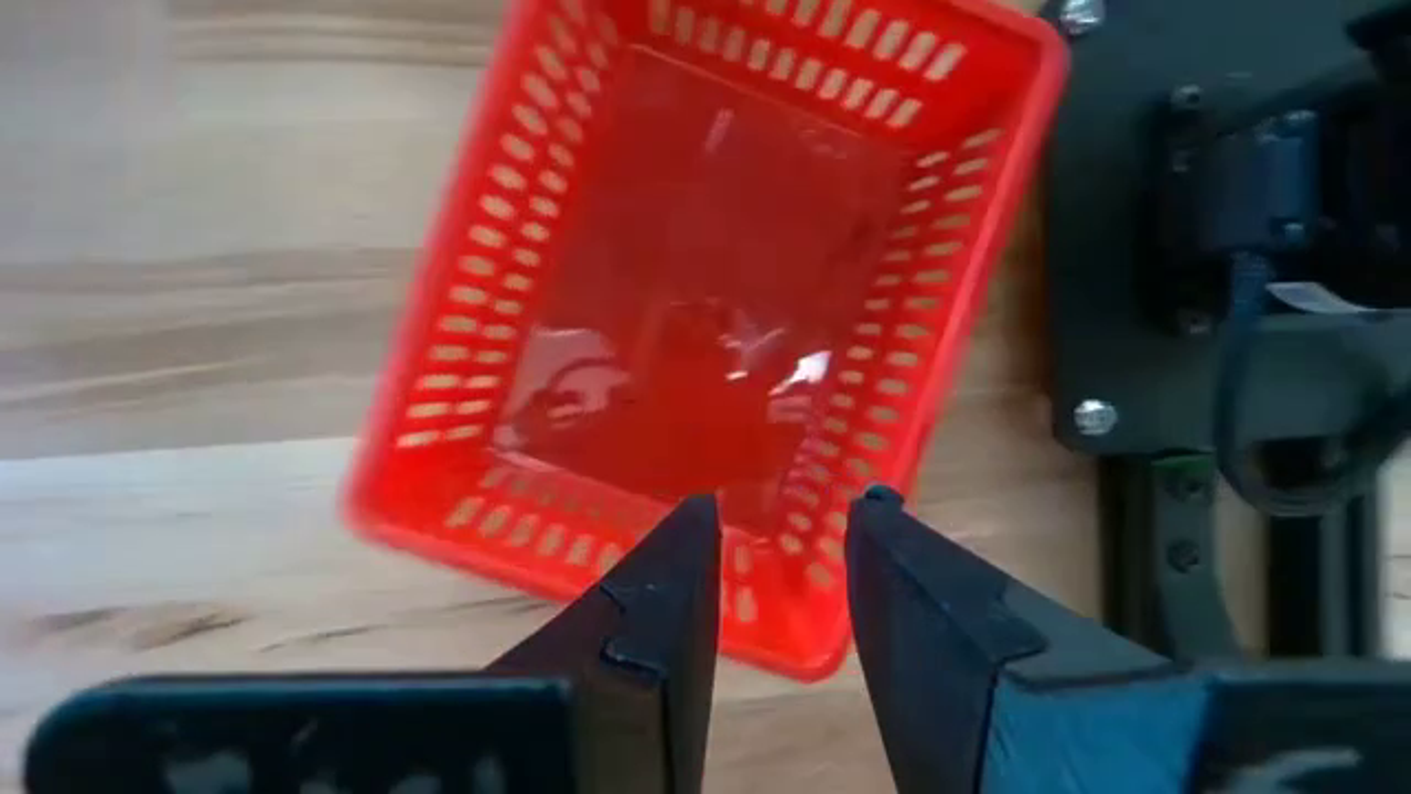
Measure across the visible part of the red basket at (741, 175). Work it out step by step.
Real size ≈ 11.1 cm
Edge pixels: (450, 188), (953, 366)
Size in pixels = √((953 − 450)² + (366 − 188)²) = 534 px
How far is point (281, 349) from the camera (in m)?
0.201
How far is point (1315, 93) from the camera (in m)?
0.163
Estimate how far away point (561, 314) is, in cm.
20.5
